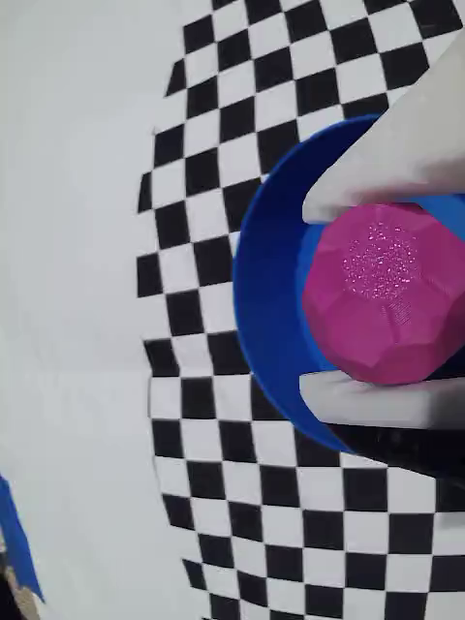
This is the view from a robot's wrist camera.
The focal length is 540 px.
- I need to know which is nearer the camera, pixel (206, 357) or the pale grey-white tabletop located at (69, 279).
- pixel (206, 357)
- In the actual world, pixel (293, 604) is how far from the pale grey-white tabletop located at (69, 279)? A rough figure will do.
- 216 mm
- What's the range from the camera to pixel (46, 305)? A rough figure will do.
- 309 mm
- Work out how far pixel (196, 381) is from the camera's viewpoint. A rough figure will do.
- 237 mm
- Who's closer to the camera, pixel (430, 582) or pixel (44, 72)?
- pixel (430, 582)
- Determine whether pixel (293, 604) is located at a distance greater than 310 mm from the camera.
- no
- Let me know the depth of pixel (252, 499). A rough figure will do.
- 216 mm
